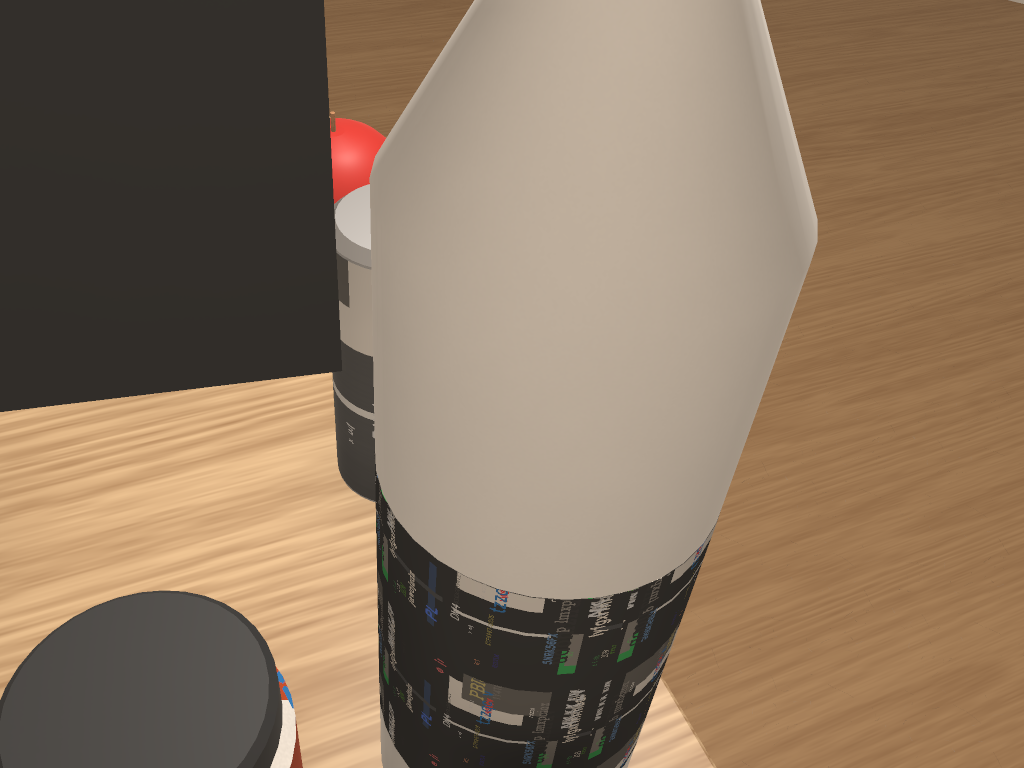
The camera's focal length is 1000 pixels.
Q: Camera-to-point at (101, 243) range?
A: The depth is 0.277 m.
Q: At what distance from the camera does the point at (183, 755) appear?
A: Looks like 0.211 m.
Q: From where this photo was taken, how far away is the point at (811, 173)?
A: Its depth is about 1.816 m.
